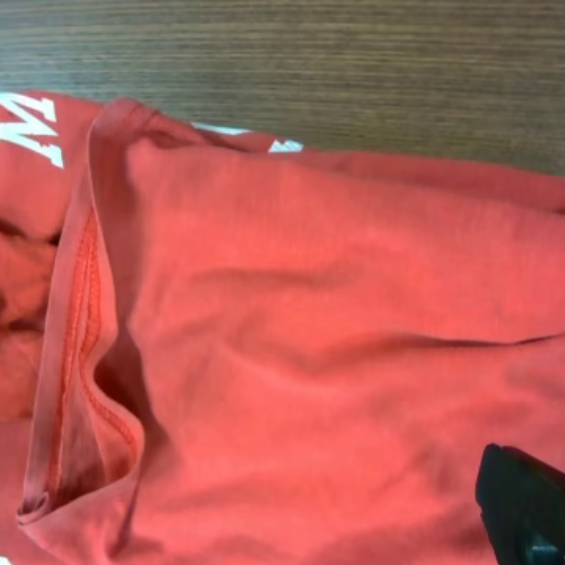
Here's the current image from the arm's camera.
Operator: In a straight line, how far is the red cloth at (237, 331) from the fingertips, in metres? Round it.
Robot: 0.11 metres.
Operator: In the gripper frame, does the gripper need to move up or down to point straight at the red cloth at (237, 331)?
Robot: Down.
